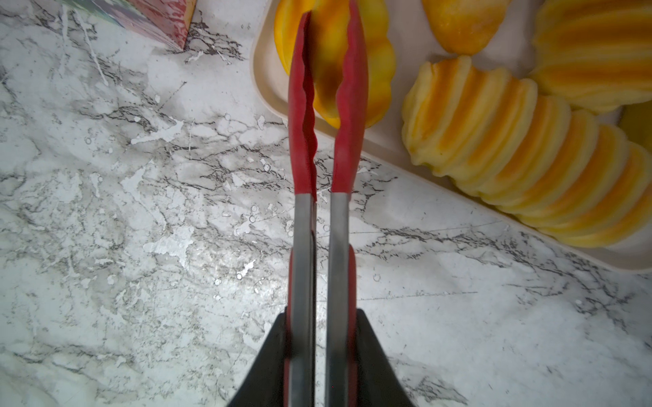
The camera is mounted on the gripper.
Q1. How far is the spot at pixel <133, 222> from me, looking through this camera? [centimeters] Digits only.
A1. 19.4

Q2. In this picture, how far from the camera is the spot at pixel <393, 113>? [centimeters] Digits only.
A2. 16.4

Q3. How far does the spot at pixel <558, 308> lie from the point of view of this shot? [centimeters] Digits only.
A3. 17.0

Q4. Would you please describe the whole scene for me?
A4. The photo looks down on a marble-patterned surface, with a pair of tongs reaching in from the bottom edge. A pale tray holding several yellow, ridged items sits at the upper right. Part of a colourful patterned object is visible near the top left.

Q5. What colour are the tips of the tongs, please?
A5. The tips of the tongs are red.

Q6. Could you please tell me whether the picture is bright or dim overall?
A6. Somewhat dim, with darkened corners

